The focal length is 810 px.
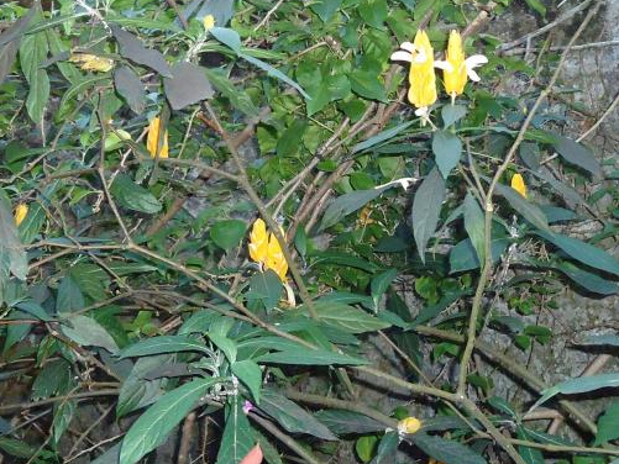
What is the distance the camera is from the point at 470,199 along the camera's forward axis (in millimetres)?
1046

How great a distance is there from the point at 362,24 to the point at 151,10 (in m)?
0.42

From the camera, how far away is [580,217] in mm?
1621

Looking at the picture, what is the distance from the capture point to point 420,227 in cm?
99

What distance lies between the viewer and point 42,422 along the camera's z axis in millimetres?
2440

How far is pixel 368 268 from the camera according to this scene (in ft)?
5.66

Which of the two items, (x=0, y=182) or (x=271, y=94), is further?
(x=271, y=94)

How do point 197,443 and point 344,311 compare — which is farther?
point 197,443

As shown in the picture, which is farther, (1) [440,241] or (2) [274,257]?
(1) [440,241]

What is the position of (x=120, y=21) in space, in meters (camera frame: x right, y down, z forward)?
(-0.25, -0.28, 1.07)

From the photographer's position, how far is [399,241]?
5.86ft

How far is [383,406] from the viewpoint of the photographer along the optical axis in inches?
94.1

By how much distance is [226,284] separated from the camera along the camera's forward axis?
1.53m

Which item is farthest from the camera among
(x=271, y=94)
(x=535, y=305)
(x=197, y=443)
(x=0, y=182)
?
(x=197, y=443)

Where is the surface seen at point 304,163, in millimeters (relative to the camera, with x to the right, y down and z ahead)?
(-10, -156, 1807)

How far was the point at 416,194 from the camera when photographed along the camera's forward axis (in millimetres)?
1030

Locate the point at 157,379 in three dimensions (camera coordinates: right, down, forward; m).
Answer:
(-0.21, 0.20, 1.17)

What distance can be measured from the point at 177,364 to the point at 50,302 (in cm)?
63

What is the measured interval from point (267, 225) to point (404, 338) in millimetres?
704

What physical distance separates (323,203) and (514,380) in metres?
0.91

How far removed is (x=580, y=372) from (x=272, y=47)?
3.77ft

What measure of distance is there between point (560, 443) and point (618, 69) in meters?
1.12

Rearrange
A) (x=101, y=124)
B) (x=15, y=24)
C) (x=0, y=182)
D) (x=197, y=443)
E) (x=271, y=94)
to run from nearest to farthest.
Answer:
(x=15, y=24) < (x=101, y=124) < (x=0, y=182) < (x=271, y=94) < (x=197, y=443)
